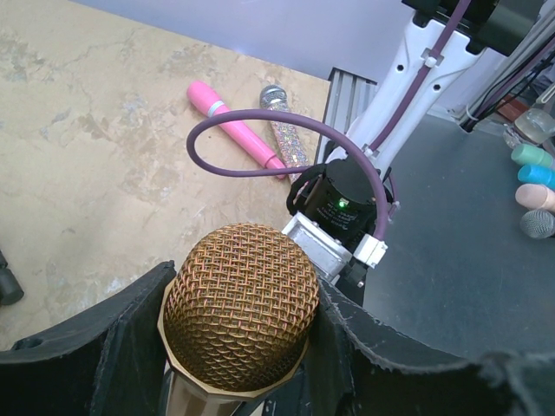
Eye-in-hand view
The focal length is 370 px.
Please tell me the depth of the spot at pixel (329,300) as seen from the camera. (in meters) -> 0.109 m.
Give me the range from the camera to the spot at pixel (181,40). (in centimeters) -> 76.3 cm.
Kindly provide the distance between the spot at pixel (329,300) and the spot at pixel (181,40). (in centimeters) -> 78.4 cm.
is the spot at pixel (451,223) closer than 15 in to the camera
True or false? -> False.
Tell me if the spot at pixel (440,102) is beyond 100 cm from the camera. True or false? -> False.
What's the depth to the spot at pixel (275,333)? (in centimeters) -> 8.1 cm.
